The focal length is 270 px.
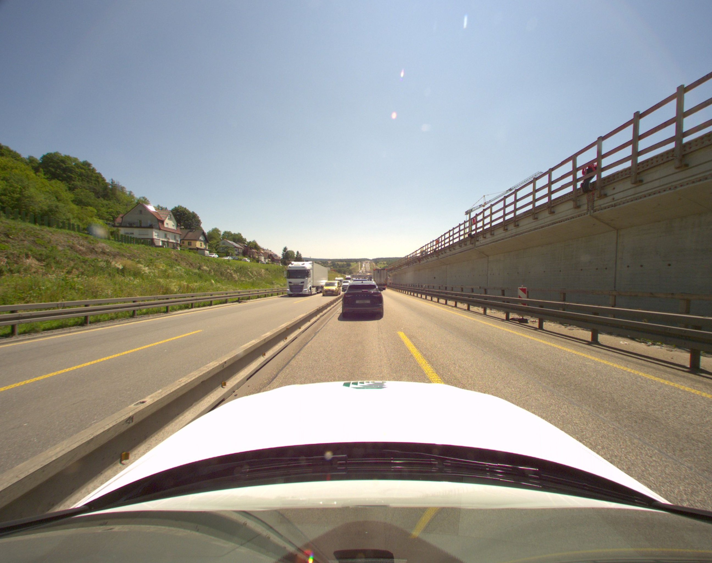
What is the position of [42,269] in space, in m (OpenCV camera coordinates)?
(-17.75, -0.58, 14.83)

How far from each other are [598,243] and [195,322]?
16.2 meters

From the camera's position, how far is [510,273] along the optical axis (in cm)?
1693

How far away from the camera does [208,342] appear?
696 centimetres

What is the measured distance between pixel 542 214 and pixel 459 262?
13.7m

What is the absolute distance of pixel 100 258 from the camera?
62.2 feet

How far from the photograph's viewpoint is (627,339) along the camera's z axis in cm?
689

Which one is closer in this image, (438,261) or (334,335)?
(334,335)

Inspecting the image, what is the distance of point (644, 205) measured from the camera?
812 cm

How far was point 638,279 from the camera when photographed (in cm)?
902

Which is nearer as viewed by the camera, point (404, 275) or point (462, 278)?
point (462, 278)

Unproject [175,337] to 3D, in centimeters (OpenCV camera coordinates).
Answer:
(-524, 161, 752)

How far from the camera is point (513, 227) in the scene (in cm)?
1474

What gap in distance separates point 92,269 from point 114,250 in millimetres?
7230

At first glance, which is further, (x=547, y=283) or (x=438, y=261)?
(x=438, y=261)

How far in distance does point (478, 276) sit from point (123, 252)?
32.1 m

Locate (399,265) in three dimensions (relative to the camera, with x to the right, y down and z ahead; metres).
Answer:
(8.90, -3.37, 62.16)

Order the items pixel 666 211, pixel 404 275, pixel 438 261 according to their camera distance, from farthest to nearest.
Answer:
pixel 404 275
pixel 438 261
pixel 666 211

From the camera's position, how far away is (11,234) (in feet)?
50.7

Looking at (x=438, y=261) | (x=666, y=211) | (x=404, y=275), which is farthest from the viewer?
(x=404, y=275)

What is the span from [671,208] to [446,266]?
22.2 m

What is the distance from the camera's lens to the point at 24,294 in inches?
417

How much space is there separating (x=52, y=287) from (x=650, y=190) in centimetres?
2266
